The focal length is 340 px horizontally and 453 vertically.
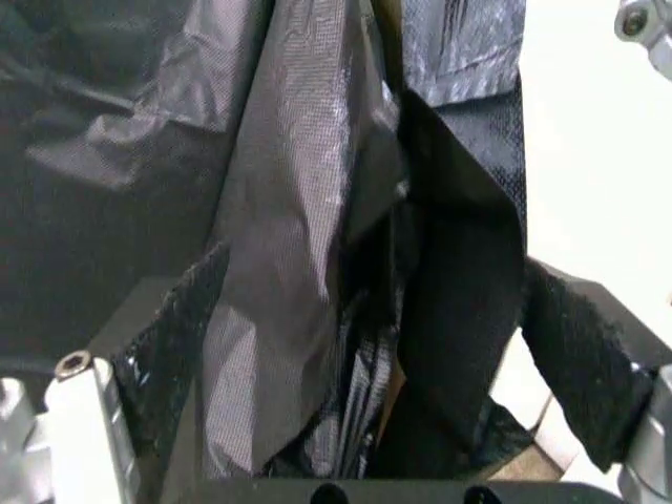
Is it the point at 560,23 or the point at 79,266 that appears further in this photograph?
the point at 560,23

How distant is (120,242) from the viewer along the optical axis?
0.180m

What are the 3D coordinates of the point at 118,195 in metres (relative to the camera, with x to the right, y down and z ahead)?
(-0.114, -0.024, 0.175)

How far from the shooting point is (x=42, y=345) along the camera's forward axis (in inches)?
7.21

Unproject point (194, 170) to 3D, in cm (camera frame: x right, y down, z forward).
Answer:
(-7.7, -3.5, 18.3)

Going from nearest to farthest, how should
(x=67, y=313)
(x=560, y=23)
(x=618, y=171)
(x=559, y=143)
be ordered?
(x=67, y=313), (x=560, y=23), (x=559, y=143), (x=618, y=171)

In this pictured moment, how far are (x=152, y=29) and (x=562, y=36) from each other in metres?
0.464

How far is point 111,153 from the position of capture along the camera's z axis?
0.171 metres

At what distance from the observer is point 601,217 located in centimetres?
67.2

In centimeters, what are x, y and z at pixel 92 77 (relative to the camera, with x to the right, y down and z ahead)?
(-11.8, -6.6, 16.2)

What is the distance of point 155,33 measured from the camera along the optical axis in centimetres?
16.8

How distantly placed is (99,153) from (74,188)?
18 mm

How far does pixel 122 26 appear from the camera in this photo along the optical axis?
0.162 m

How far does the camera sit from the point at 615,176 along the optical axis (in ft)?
2.141

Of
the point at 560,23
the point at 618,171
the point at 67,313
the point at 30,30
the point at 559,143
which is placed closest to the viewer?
the point at 30,30

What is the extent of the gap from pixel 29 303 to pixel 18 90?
0.266 ft

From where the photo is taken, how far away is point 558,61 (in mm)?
428

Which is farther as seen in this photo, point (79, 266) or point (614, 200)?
point (614, 200)

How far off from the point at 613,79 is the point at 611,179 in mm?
190

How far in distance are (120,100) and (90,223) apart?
50 mm

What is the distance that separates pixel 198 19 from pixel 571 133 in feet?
1.793

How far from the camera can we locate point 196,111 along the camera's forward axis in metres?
0.180

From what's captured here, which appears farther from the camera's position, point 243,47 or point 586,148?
point 586,148
